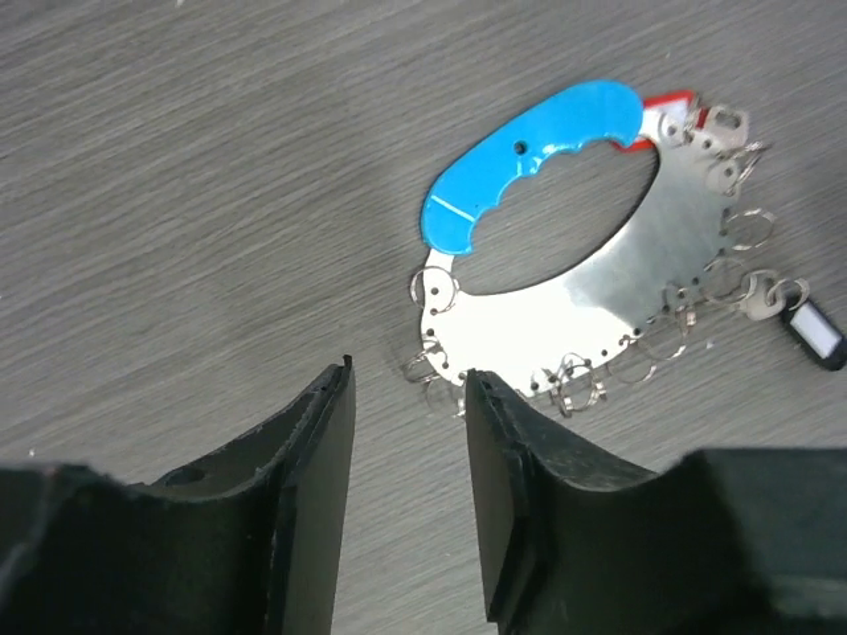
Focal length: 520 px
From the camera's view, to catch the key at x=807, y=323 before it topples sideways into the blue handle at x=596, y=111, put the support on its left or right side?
Left
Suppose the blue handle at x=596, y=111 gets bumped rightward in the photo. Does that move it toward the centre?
No
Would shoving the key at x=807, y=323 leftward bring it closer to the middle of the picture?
Yes
